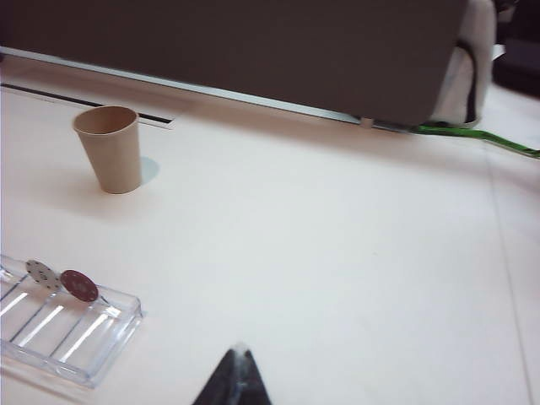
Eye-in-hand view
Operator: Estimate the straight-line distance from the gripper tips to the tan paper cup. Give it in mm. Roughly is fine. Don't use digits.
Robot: four hundred twenty millimetres
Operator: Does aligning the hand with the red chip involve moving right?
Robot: no
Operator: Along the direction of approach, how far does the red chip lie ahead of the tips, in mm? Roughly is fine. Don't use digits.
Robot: two hundred seven millimetres
